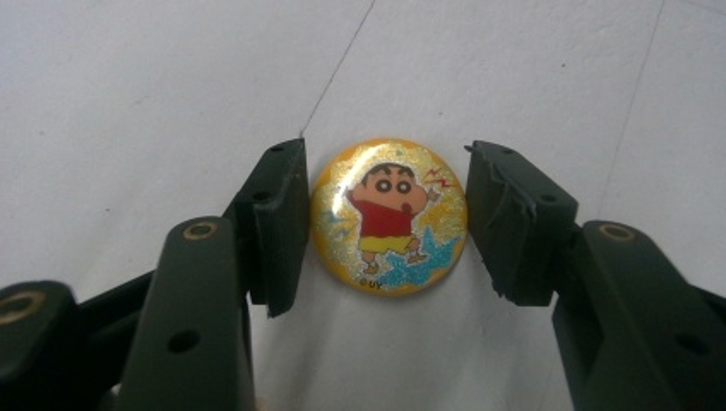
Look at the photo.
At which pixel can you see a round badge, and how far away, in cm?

(389,216), 9 centimeters

